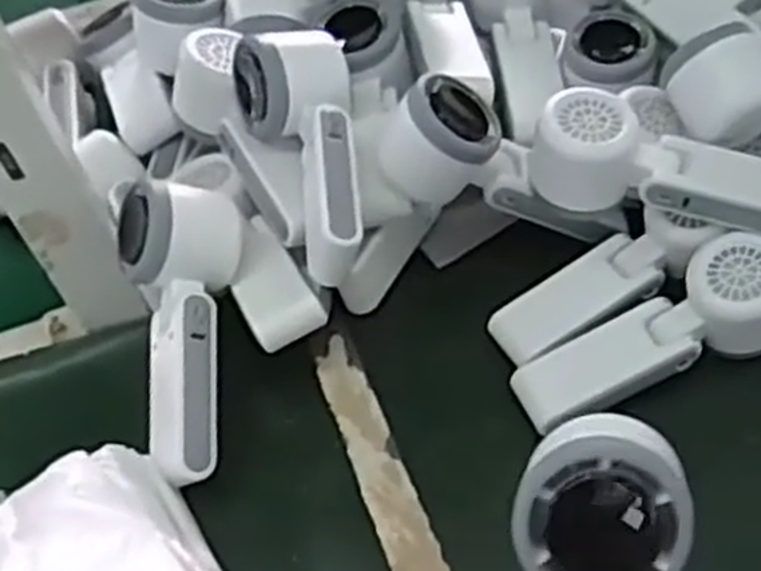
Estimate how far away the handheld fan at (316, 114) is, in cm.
56.1
